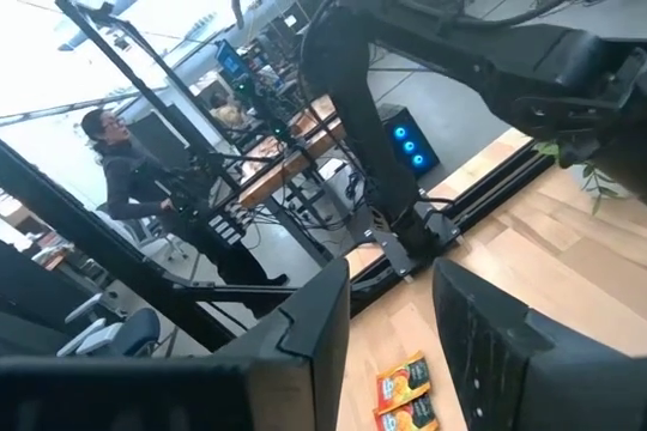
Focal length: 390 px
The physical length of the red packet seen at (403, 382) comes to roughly 7.6 cm.
